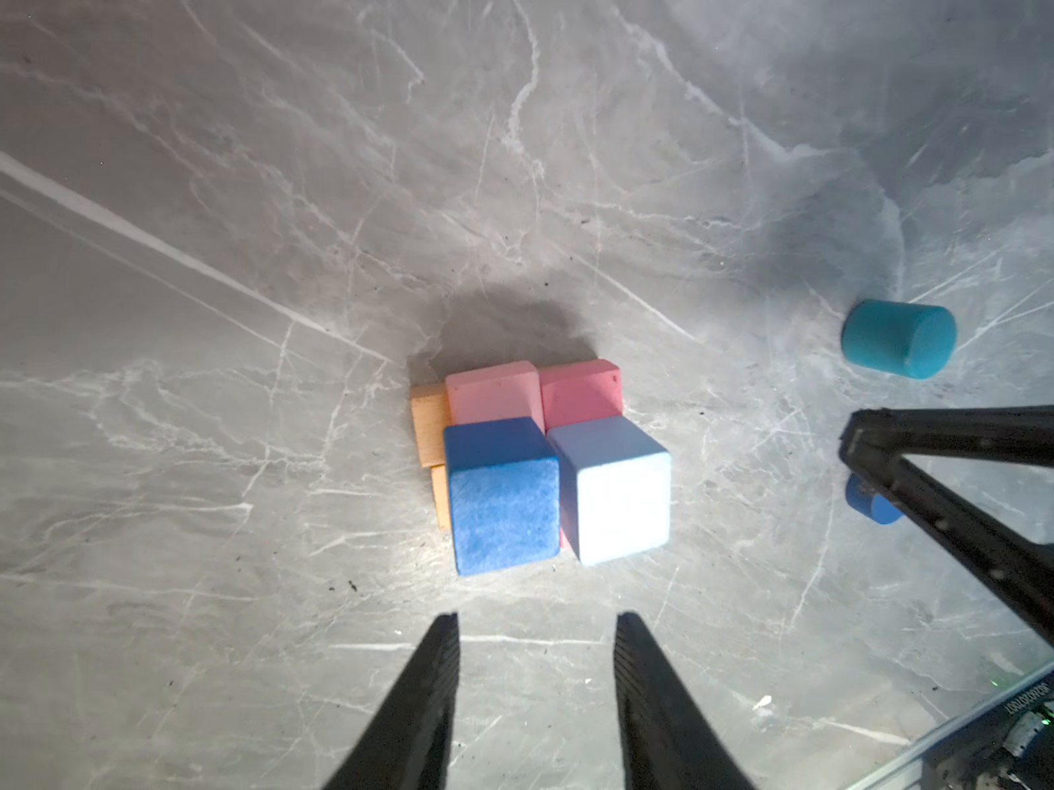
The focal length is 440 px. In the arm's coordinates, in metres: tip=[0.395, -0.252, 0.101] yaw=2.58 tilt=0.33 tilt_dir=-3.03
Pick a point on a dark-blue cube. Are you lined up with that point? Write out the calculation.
Dark-blue cube: at (503, 521)
Going straight down, the gripper lands at: (505, 556)
Error right in the image ≈ 0.000 m
Error up in the image ≈ 0.011 m
Image right, in the arm's axes = (cos(yaw), sin(yaw)) = (cos(2.58), sin(2.58)) = (-0.846, 0.533)
Image up, in the arm's axes = (-sin(yaw), cos(yaw)) = (-0.533, -0.846)
Move = error right · image right + error up · image up = 0.000 · (-0.846, 0.533) + 0.011 · (-0.533, -0.846) = (-0.006, -0.009) m
New position = tip + move = (0.395, -0.252) + (-0.006, -0.009) = (0.389, -0.261) m
Length of the move = √((-0.006)² + (-0.009)²) = 0.011 m
Lined up (within 0.02 m)? 0.011 < 0.02, so yes
